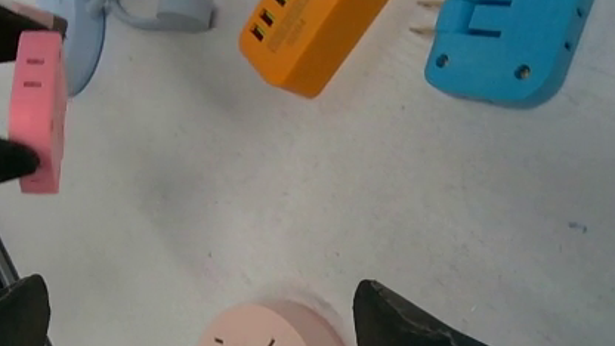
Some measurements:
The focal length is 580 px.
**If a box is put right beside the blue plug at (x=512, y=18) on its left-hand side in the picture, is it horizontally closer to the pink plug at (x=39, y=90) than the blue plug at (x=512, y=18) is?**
Yes.

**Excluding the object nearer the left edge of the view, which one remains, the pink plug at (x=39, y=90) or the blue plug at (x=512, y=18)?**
The blue plug.

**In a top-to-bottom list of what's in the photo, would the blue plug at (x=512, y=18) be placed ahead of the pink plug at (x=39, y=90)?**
Yes.

